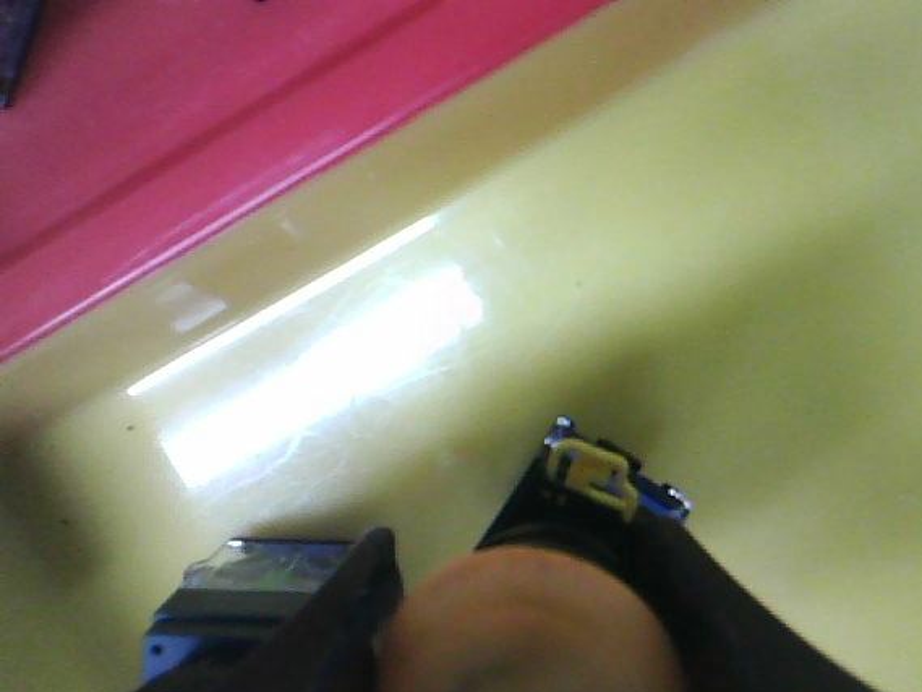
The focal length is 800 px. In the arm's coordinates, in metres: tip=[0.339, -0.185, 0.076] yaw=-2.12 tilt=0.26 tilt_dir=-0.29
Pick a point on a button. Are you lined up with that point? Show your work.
Button: pixel (535, 663)
Spot straight below the gripper: (533, 589)
Gap right in the picture: about 0.002 m
Gap up in the picture: about 0.006 m (measured parallel to the ground, though from here the point appears below the landing spot)
Picture right, in the arm's axes = (cos(yaw), sin(yaw)) = (cos(-2.12), sin(-2.12)) = (-0.522, -0.853)
Picture up, in the arm's axes = (-sin(yaw), cos(yaw)) = (0.853, -0.522)
Move = gap right * picture right + gap up * picture up = 0.002 * (-0.522, -0.853) + 0.006 * (0.853, -0.522) = (0.004, -0.005) m
Goal = tip + move = (0.339, -0.185) + (0.004, -0.005) = (0.343, -0.190) m
Distance to move = sqrt(0.004^2 + (-0.005)^2) = 0.006 m
Lined up (within 0.02 m)? 0.006 < 0.02, so yes
